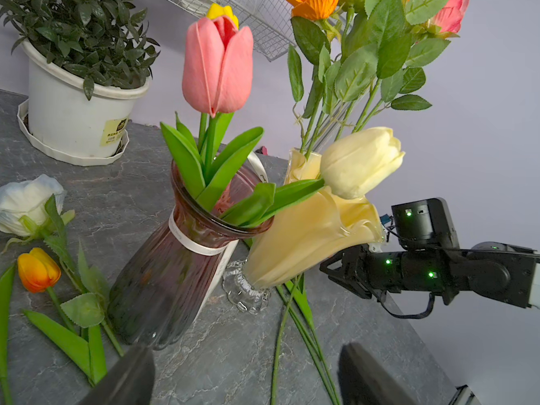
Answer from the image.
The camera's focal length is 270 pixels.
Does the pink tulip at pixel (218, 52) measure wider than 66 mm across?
no

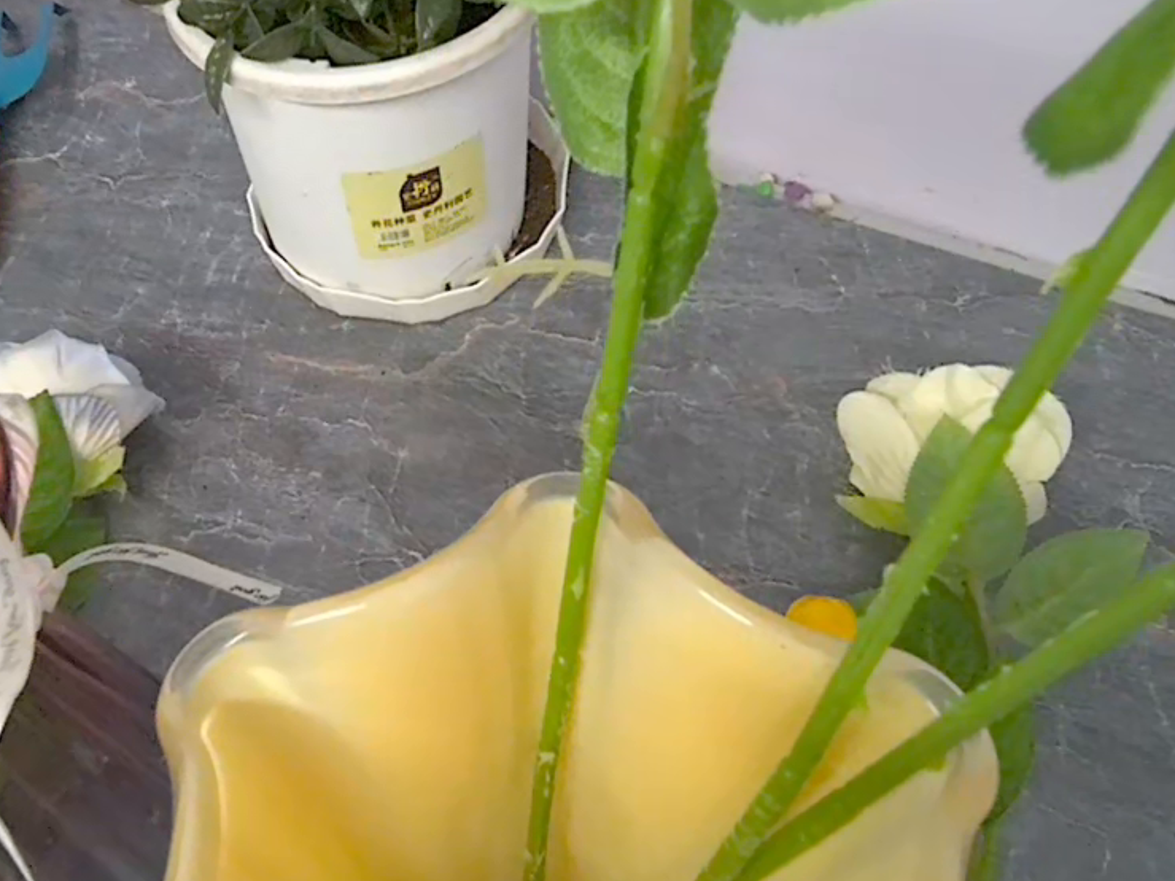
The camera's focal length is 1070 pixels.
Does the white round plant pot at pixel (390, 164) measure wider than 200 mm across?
no

